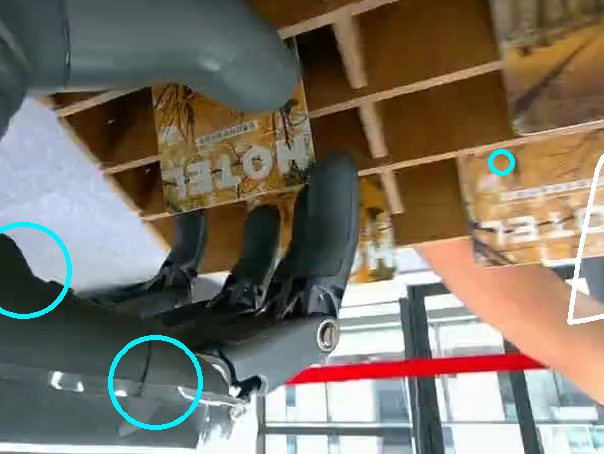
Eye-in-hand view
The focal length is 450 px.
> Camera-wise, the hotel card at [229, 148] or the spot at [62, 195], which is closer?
It looks like the hotel card at [229, 148] is nearer.
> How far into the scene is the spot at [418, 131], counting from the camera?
I'd say 13.0 cm.
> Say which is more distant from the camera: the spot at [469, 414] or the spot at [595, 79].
The spot at [469, 414] is further away.
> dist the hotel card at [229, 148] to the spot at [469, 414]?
Best guess: 263.0 cm.
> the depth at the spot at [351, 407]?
245.1 cm.
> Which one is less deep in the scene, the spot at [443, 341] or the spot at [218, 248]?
The spot at [218, 248] is nearer the lens.
